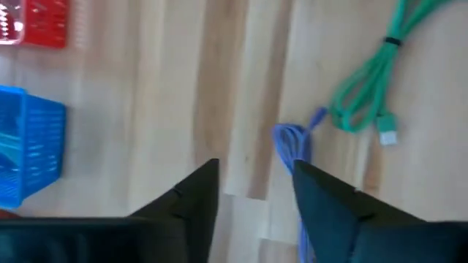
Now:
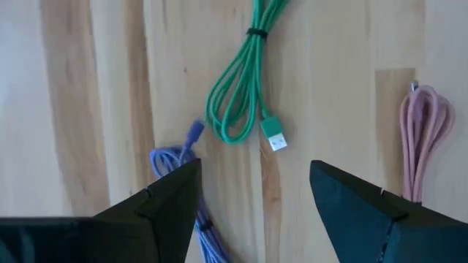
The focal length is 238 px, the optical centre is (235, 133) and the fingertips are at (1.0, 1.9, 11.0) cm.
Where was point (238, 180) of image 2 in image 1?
[343, 166]
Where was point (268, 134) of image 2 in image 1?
[381, 130]
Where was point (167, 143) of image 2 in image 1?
[290, 121]
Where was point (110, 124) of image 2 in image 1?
[244, 96]
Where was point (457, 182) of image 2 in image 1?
out of view
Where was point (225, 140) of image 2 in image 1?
[344, 129]
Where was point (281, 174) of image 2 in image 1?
[383, 166]
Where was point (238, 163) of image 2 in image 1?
[346, 151]
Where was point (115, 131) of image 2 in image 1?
[247, 102]
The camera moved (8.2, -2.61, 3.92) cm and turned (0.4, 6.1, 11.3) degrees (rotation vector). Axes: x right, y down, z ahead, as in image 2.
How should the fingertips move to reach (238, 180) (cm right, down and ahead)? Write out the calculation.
Match in image 1: (343, 166)
Lens distortion: small
Without the rotation = (343, 166) rotated by (-0.4, -6.1, -11.3) degrees = (318, 148)
Parallax in x = 318 - 238 = 80 px
Pixels from centre = 318 - 235 = 83 px
Depth = (focal length * move right - pixels from centre * move ahead) / parallax = (238 * 8.2 - 83 * 3.92) / 80 = (1951.6 - 325.36) / 80 = 1626.24 / 80 = 20.3 cm
Right of the camera = (x - centre x) * depth / focal length = (238 - 235) * 20.3 / 238 = 0.3 cm
Down from the camera = (y - centre y) * depth / focal length = (180 - 133) * 20.3 / 238 = 4.0 cm
From the fingertips = (right, down, depth) - fingertips = (0.3, 4.0, 20.3) - (1.0, 1.9, 11.0) = (-0.7, 2.1, 9.3) cm
Would the fingertips close on that exact spot? no
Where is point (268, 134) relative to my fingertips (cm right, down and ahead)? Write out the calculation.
Match in image 1: (381, 130)
Lens distortion: small
Without the rotation = (381, 130) rotated by (-0.4, -6.1, -11.3) degrees = (345, 107)
Parallax in x = 345 - 268 = 77 px
Pixels from centre = 345 - 235 = 110 px
Depth = (focal length * move right - pixels from centre * move ahead) / parallax = (238 * 8.2 - 110 * 3.92) / 77 = (1951.6 - 431.2) / 77 = 1520.4 / 77 = 19.7 cm
Right of the camera = (x - centre x) * depth / focal length = (268 - 235) * 19.7 / 238 = 2.7 cm
Down from the camera = (y - centre y) * depth / focal length = (134 - 133) * 19.7 / 238 = 0.1 cm
From the fingertips = (right, down, depth) - fingertips = (2.7, 0.1, 19.7) - (1.0, 1.9, 11.0) = (1.7, -1.8, 8.7) cm
Would the fingertips close on that exact spot? no
